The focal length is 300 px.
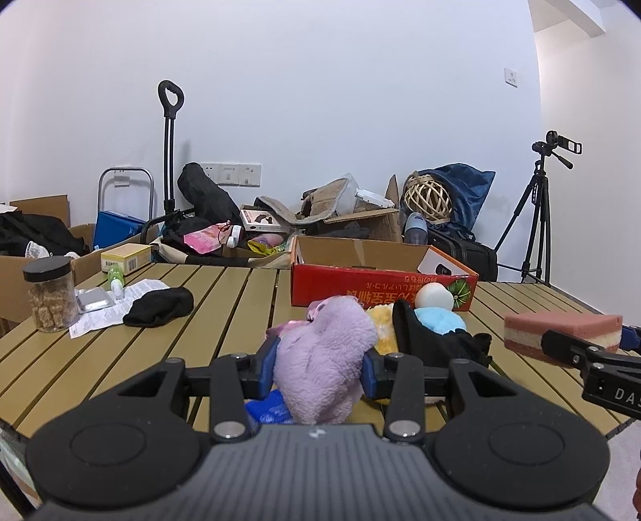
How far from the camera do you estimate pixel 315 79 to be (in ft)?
3.43

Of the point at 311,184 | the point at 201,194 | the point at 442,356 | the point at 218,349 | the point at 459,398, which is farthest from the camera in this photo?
the point at 311,184

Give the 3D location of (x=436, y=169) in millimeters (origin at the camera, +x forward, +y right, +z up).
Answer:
(1104, 477, 404)

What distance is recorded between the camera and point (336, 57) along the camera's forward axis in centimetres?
102.2

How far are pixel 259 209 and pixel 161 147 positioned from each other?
0.60 m

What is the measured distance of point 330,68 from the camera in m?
1.03

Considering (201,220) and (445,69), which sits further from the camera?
(445,69)

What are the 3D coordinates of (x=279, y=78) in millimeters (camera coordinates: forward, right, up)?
(1033, -161, 776)

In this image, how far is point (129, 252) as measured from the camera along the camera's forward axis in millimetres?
558

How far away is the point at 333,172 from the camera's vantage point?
1167 millimetres

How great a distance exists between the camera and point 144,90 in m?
0.97

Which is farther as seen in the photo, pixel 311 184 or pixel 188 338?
pixel 311 184

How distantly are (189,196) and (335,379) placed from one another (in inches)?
43.62

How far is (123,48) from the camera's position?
875mm

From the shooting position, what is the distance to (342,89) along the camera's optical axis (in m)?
1.07

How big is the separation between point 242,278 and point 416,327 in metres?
0.42

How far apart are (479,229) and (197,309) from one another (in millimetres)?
1314
